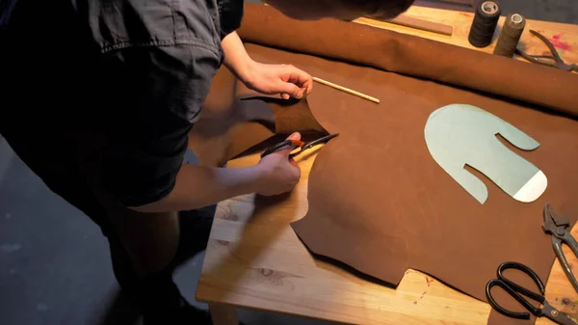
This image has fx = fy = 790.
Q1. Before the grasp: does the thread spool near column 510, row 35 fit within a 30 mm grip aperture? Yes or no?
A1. No

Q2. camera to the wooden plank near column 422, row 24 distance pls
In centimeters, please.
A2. 231.9 cm or so.

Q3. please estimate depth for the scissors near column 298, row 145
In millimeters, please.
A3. 2021 mm or so.

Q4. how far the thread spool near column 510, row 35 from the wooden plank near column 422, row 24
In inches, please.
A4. I'd say 10.2 in.

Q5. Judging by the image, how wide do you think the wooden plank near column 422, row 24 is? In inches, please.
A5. Close to 1.1 in.

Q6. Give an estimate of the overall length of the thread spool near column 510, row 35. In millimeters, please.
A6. Roughly 124 mm.

